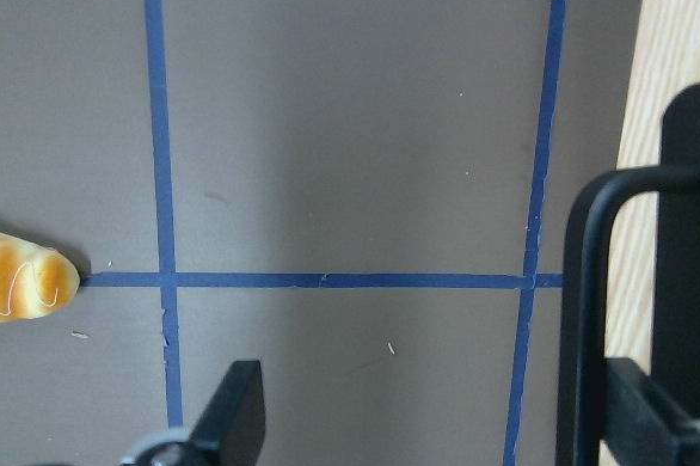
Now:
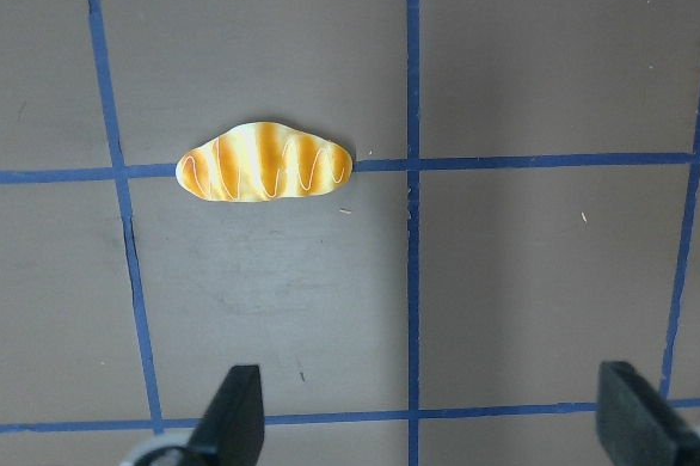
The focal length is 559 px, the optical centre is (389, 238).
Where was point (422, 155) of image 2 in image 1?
[178, 269]
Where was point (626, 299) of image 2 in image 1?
[448, 446]
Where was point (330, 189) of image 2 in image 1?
[41, 313]
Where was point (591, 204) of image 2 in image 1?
[400, 334]
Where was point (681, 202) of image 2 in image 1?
[511, 334]
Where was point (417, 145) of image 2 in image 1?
[172, 256]
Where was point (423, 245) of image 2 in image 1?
[186, 378]
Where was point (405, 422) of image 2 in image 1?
out of view
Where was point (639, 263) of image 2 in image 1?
[463, 404]
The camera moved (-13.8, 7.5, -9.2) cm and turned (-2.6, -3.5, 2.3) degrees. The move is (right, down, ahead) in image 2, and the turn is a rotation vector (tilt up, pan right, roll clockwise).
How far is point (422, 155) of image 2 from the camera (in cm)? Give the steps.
Same point in image 1: (178, 269)
Lens distortion: small
Without the rotation = (178, 269) rotated by (2.6, 3.5, -2.3) degrees = (217, 251)
Shift in x = 217 - 422 = -205 px
Pixels from centre = 217 - 389 = -172 px
Depth = (focal length * move right - pixels from centre * move ahead) / shift = (559 * (-13.8) - (-172) * (-9.2)) / (-205) = (-7714.2 - 1582.4) / (-205) = -9296.6 / (-205) = 45.3 cm
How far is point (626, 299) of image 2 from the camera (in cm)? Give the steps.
Same point in image 1: (448, 446)
Lens distortion: small
Without the rotation = (448, 446) rotated by (2.6, 3.5, -2.3) degrees = (489, 416)
Shift in x = 489 - 626 = -137 px
Pixels from centre = 489 - 389 = 100 px
Depth = (focal length * move right - pixels from centre * move ahead) / shift = (559 * (-13.8) - 100 * (-9.2)) / (-137) = (-7714.2 - (-920)) / (-137) = -6794.2 / (-137) = 49.6 cm
